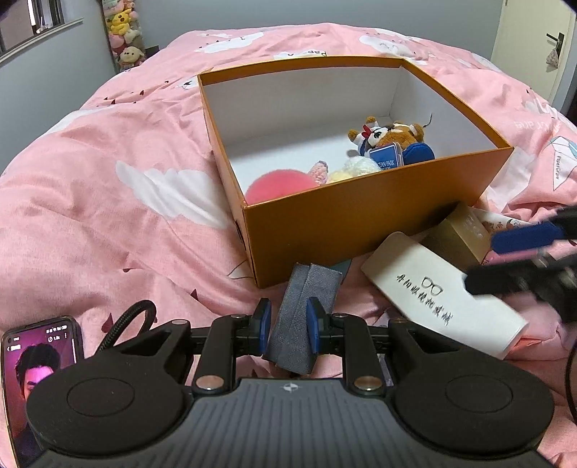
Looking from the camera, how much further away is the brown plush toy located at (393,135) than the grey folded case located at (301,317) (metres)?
0.087 metres
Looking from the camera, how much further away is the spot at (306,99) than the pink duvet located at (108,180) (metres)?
0.097 metres
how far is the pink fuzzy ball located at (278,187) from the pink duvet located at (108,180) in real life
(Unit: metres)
0.182 metres
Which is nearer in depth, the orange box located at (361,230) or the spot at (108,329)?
the spot at (108,329)
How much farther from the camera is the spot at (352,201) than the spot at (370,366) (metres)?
0.112 metres
